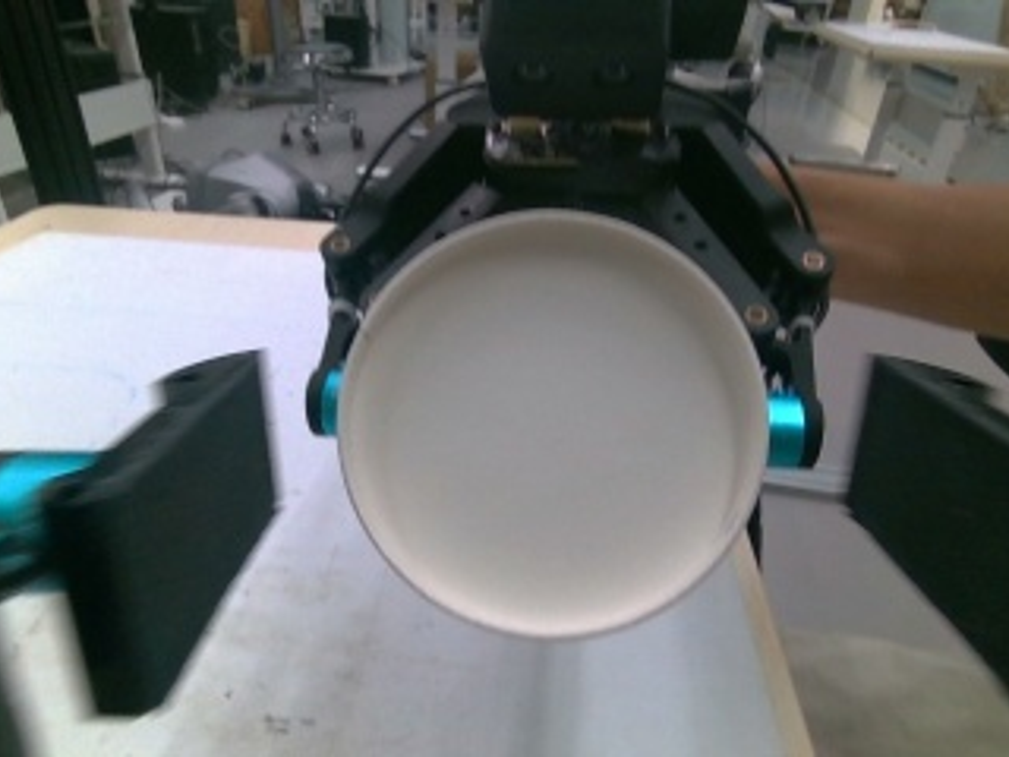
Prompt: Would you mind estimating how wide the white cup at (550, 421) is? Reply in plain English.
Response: In reality, the white cup at (550, 421) is 55mm wide.

